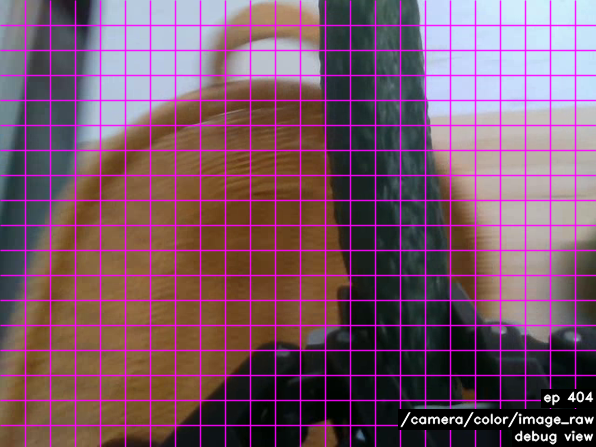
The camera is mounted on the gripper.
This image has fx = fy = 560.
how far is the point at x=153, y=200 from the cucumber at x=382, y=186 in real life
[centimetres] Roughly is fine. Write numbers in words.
Twenty-six centimetres.
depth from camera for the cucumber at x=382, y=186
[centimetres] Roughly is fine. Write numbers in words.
Fifteen centimetres.
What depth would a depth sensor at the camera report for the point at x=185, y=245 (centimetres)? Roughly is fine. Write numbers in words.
Thirty-nine centimetres.
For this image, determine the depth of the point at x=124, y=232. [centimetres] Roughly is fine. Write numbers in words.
Thirty-eight centimetres.
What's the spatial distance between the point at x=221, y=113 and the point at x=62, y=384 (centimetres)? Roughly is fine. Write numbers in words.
Twenty centimetres.
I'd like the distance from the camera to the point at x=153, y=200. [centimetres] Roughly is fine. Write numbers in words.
Thirty-nine centimetres.
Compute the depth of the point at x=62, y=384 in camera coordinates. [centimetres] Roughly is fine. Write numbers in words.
Thirty-four centimetres.
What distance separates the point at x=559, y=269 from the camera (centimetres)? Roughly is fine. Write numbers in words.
Thirty-seven centimetres.
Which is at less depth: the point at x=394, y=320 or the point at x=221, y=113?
The point at x=394, y=320.
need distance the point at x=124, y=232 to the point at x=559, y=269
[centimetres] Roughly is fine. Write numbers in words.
Twenty-nine centimetres.
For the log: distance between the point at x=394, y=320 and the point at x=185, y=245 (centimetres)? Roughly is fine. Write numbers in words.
Twenty-six centimetres.
